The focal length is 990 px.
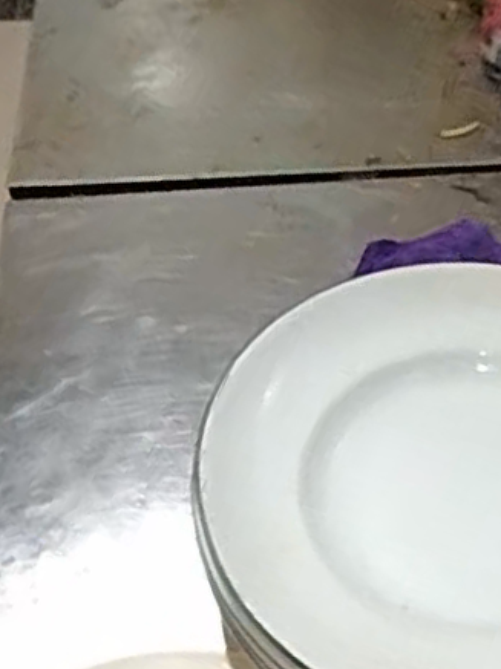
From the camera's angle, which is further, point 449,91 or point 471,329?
point 449,91

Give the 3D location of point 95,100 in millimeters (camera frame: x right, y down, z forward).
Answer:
(-142, -215, 957)

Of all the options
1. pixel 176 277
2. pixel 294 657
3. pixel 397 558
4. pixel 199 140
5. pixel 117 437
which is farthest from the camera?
pixel 199 140

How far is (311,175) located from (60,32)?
33.4 centimetres

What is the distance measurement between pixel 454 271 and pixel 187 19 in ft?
1.791

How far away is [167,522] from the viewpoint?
1.957 feet

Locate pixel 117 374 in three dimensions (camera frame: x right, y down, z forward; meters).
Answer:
(-0.089, 0.028, 0.674)

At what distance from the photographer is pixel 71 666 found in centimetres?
53.9

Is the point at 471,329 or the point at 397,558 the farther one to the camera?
the point at 471,329

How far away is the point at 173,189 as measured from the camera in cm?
82.7

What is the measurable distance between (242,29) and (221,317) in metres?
0.407

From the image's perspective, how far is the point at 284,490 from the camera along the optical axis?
0.520 metres

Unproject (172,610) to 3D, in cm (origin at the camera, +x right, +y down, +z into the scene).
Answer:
(-4.5, 15.7, 55.3)

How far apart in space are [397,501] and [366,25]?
26.80 inches

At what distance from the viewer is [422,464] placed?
54.9cm

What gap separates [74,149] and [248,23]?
0.231m

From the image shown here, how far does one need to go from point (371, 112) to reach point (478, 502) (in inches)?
19.12

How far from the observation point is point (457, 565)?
1.665 ft

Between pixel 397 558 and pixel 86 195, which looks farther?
pixel 86 195

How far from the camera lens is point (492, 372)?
0.577 metres

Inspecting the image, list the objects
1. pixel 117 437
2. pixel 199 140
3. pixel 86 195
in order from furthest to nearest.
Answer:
1. pixel 199 140
2. pixel 86 195
3. pixel 117 437

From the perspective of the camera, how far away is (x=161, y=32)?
104.8 cm

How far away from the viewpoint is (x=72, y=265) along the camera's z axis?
0.760 metres
